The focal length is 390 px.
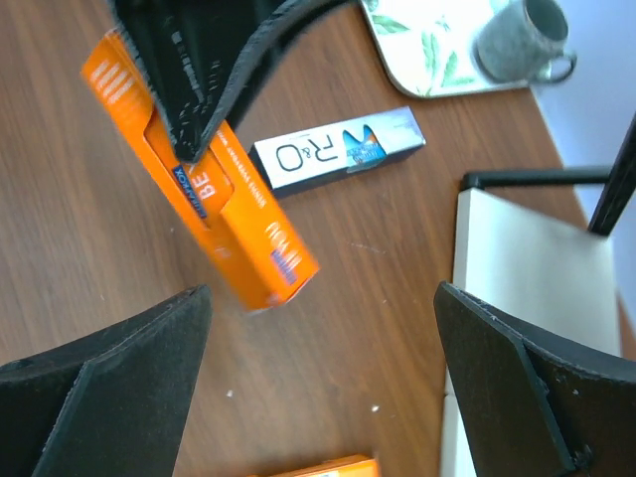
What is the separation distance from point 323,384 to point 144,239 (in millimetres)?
206

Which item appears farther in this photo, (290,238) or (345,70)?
(345,70)

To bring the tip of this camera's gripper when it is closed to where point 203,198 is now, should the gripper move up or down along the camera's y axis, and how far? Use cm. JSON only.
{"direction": "up", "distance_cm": 4.3}

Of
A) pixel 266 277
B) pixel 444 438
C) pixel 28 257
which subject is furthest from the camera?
pixel 444 438

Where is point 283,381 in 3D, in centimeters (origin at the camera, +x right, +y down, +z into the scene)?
(-3.8, 12.3, 35.2)

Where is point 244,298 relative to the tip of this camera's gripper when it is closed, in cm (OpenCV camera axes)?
(-4.6, 1.3, 7.8)

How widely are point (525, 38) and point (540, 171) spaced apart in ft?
0.571

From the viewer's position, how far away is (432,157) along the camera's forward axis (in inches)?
18.87

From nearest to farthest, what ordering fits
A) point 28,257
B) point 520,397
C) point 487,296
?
point 520,397 < point 28,257 < point 487,296

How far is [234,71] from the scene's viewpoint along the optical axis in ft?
0.554

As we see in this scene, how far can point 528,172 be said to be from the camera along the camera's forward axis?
1.459 ft

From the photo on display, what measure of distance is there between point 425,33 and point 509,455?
21.65 inches

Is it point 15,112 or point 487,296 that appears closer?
point 15,112

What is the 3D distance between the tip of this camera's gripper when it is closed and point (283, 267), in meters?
0.073

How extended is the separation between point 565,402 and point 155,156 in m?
0.204

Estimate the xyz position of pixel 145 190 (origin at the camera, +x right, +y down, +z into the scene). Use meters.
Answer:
(-0.161, -0.048, 0.346)

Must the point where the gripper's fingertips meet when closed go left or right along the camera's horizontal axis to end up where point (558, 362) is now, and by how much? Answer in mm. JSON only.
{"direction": "right", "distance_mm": 46}

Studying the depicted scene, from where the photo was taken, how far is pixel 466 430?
0.118m

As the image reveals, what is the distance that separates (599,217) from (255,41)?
493 millimetres

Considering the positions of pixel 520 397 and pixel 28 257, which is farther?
pixel 28 257

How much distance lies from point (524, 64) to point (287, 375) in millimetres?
478

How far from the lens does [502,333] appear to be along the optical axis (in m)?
0.094

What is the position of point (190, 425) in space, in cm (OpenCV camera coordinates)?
(-11.1, 14.8, 31.6)

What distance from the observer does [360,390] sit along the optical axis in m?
0.376

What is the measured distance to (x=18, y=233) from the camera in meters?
0.303

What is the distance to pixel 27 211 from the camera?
30.9cm

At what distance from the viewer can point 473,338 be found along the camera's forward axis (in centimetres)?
11.2
